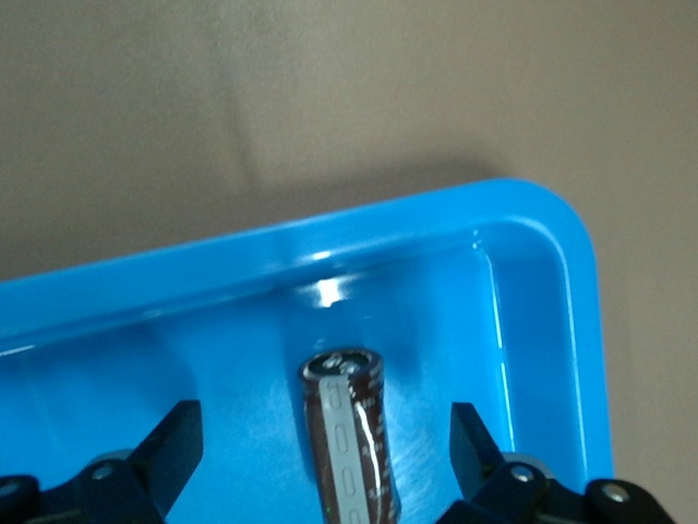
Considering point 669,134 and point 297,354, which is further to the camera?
point 669,134

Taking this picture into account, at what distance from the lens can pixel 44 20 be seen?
12.9 centimetres

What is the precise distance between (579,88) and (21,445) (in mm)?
246

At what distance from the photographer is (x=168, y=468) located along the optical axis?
124 millimetres

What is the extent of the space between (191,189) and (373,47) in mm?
82

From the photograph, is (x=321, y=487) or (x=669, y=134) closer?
(x=321, y=487)

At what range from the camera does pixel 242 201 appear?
149mm

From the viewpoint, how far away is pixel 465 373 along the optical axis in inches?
6.91

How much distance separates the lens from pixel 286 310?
0.15m

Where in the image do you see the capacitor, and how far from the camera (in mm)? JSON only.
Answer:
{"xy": [351, 438], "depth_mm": 136}

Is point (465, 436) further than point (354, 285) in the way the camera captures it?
No

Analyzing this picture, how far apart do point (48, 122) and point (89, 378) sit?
0.277 ft

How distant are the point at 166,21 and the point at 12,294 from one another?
9.5cm

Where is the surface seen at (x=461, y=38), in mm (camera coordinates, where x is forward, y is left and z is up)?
(158, -41, 86)

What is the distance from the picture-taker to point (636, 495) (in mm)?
94

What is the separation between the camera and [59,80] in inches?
5.18

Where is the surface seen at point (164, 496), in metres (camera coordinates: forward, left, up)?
(0.122, 0.055, -0.067)

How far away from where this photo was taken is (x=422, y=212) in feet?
0.43
